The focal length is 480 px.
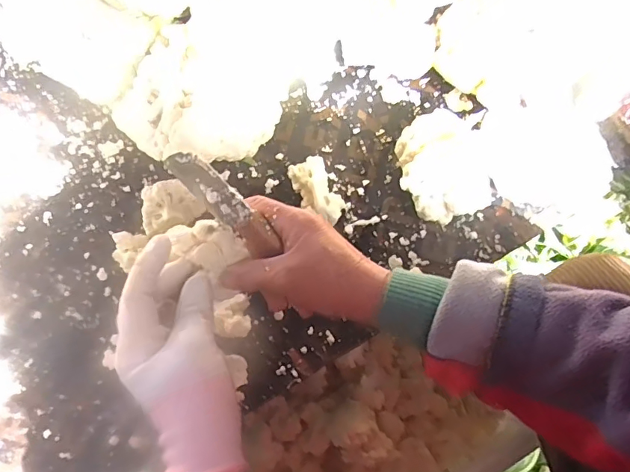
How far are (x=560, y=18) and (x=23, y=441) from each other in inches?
35.57

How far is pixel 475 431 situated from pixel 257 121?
426mm

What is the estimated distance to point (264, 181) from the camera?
19.19 inches

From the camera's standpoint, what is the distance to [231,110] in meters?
0.45

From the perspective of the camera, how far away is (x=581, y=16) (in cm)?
74.3

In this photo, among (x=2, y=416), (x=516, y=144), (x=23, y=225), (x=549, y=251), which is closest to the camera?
(x=2, y=416)

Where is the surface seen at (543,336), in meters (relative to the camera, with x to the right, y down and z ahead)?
(0.140, 0.062, 0.301)

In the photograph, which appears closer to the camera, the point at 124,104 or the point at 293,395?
the point at 124,104

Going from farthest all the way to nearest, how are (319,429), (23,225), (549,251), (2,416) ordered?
(549,251) > (319,429) > (23,225) > (2,416)

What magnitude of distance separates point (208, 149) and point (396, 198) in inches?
7.66

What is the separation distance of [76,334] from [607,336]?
0.42 m

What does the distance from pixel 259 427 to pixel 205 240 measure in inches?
10.07

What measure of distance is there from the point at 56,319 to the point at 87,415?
3.66 inches

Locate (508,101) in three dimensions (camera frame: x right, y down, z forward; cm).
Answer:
(34.8, -24.3, 87.8)

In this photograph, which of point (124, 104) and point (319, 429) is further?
point (319, 429)

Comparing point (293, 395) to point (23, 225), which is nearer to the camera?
point (23, 225)

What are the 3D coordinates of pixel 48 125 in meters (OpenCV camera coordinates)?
(-0.279, -0.116, 0.493)

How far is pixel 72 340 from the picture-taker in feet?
1.42

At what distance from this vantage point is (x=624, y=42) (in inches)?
26.26

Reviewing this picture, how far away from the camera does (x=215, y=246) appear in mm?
356

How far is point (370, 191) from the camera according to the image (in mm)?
493

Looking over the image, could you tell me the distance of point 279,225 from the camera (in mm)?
350

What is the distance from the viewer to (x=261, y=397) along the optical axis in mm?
431
